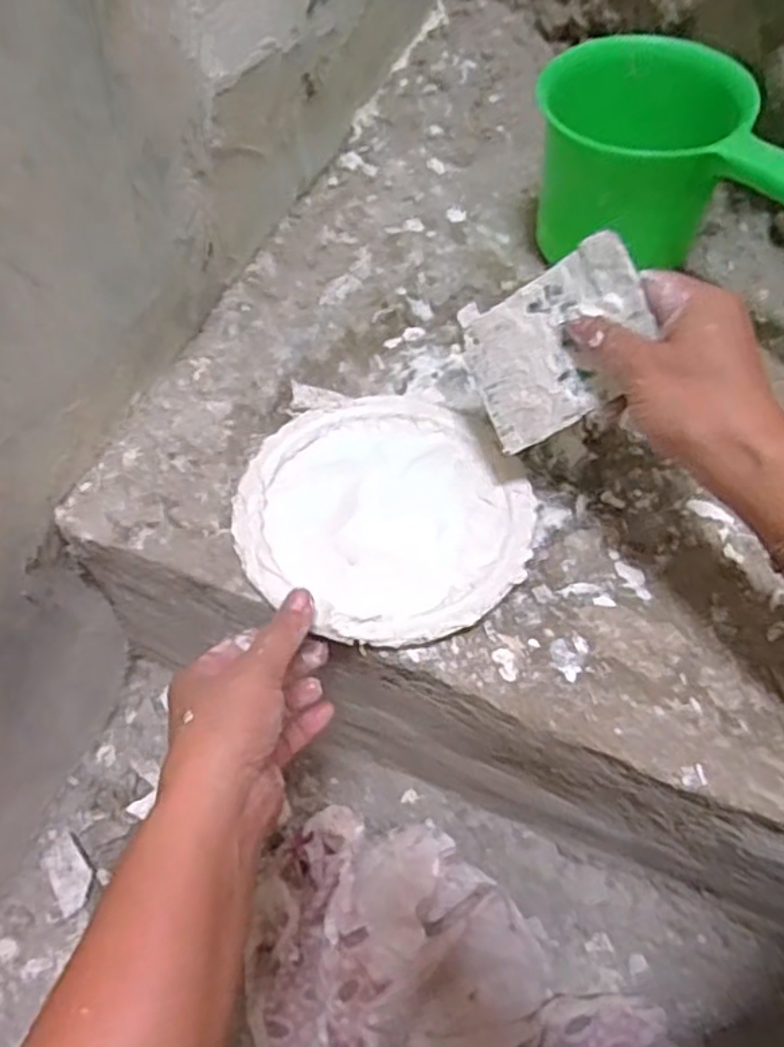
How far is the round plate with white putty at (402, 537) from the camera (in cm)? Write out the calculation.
Endpoints: (230, 521), (538, 521)
Actual span ≈ 18.6 cm
Span in pixels = 538 - 230 = 308 px
Focal length ≈ 790 px
Distance = focal length · actual span / span in pixels = 790 · 18.6 / 308 = 47.7 cm
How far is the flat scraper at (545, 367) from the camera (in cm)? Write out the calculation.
Endpoints: (475, 391), (644, 291)
Actual span ≈ 10.5 cm
Span in pixels = √((644 - 475)² + (391 - 291)²) = 196 px
Distance = focal length · actual span / span in pixels = 790 · 10.5 / 196 = 42.3 cm
